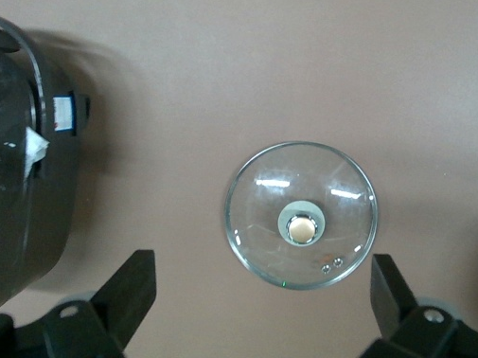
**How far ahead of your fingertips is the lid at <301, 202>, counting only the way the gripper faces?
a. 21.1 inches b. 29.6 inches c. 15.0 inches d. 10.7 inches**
c

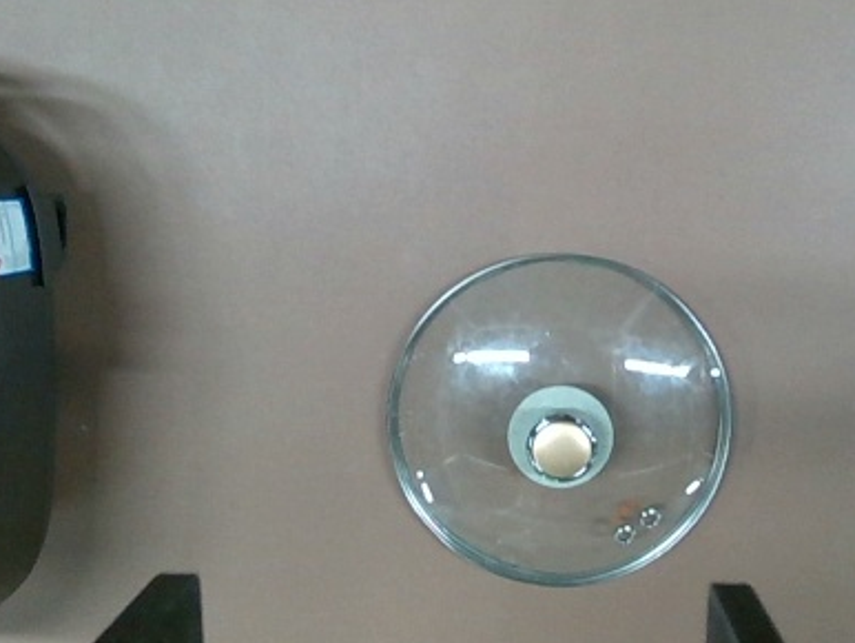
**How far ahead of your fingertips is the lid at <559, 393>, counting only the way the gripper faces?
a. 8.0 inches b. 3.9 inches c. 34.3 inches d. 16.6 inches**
d

